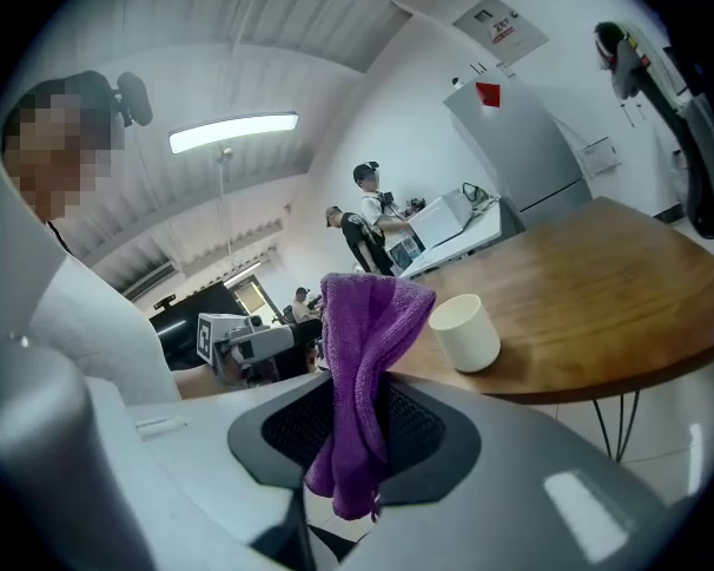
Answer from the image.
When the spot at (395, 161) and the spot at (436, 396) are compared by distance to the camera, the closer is the spot at (436, 396).
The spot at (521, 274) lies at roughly 1.1 feet from the camera.
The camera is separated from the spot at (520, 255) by 1.3 feet.
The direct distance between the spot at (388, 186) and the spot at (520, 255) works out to 7.0 feet.
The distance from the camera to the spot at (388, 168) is 6.6 feet.
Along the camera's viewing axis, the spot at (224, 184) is 6.8 feet out.
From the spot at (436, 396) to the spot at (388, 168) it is 8.2 feet.
